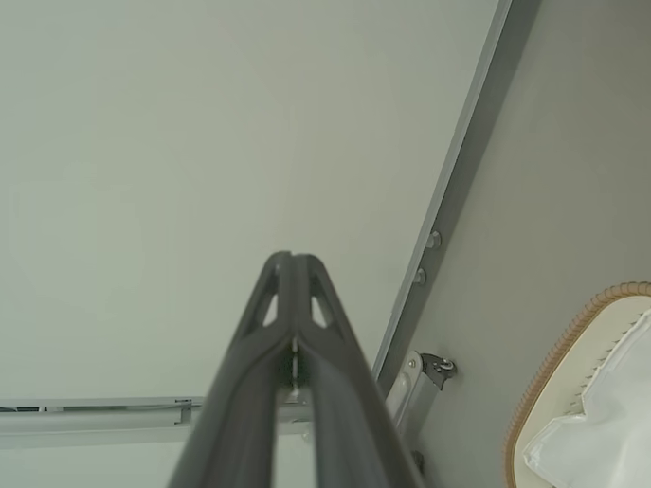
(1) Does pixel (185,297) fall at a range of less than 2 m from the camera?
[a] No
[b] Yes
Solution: b
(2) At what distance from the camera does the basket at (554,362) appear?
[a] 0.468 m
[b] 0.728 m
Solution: a
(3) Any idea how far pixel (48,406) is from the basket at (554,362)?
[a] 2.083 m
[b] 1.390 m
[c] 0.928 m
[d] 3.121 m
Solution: c
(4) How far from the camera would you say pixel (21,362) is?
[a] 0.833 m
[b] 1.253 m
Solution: a
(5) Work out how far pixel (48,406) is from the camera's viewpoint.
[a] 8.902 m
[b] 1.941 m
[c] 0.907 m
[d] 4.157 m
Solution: c
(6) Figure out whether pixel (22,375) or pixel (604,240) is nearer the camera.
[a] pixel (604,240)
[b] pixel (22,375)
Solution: a
